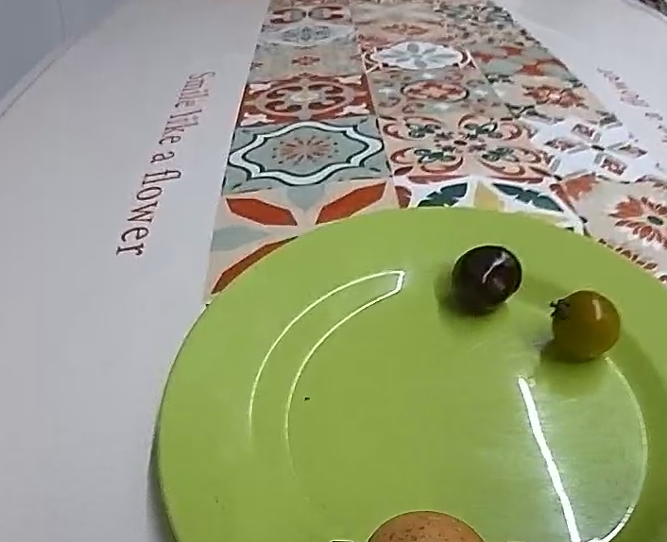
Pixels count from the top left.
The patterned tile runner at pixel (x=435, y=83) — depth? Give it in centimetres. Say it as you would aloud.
Forty-seven centimetres
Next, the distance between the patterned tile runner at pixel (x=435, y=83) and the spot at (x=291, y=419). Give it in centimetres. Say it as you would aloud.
Thirty-five centimetres
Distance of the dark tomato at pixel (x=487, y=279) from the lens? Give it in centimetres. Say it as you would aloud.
Twenty-three centimetres
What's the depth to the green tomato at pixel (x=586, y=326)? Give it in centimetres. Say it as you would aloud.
Twenty-one centimetres
